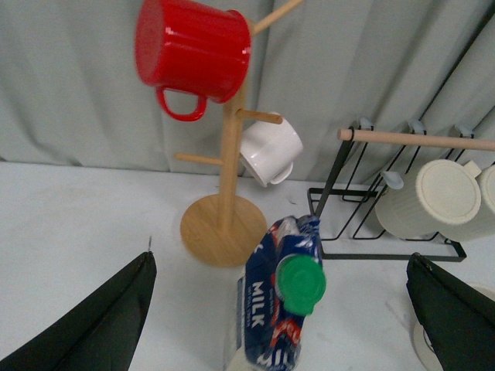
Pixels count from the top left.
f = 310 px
**Moving at the same steady speed straight from the camera, which could the gripper reach last, the cup or the white mug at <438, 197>?**
The white mug.

**From the camera's view, which of left or right makes the statement 'the white mug lies to the ___ of the wooden mug tree' untrue?**
Left.

**Should the operator aim the camera further right or left to push the white mug out of the frame sooner?**
Left.

**Camera's view: is leftward or rightward the way to push the green cap at <302, 284> so it ends up touching the wooden mug tree?**
Leftward.

**Taking x as the pixel column, increasing rightward, which object would argmax over x return: the cup or the green cap at <302, 284>?**
The green cap.

**Viewed upside down, would the cup look higher in the photo than the white mug?**
No.

